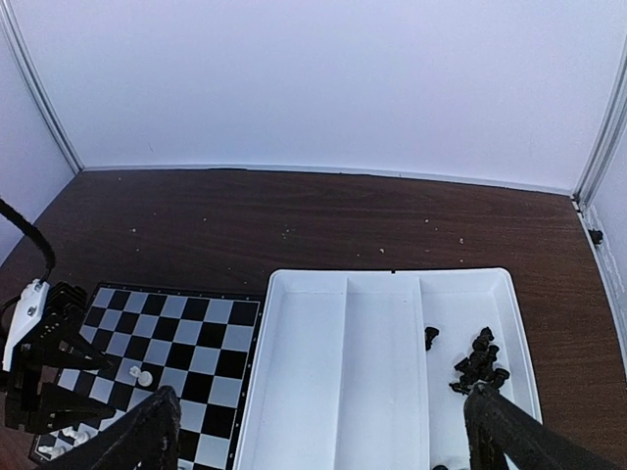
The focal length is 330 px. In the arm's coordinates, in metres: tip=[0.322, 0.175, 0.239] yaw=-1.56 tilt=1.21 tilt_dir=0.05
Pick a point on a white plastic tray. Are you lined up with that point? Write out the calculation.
White plastic tray: pixel (349, 394)
Spot straight below the gripper: (353, 469)
Offset right in the picture: about 0.000 m
Offset up in the picture: about 0.077 m
Picture right, in the arm's axes = (cos(yaw), sin(yaw)) = (cos(-1.56), sin(-1.56)) = (0.011, -1.000)
Picture up, in the arm's axes = (-sin(yaw), cos(yaw)) = (1.000, 0.011)
Move = offset right * picture right + offset up * picture up = 0.000 * (0.011, -1.000) + 0.077 * (1.000, 0.011) = (0.077, 0.001) m
New position = tip + move = (0.322, 0.175) + (0.077, 0.001) = (0.399, 0.176) m
Distance to move = sqrt(0.077^2 + 0.001^2) = 0.077 m
Lined up (within 0.02 m)? 0.077 >= 0.02, so no
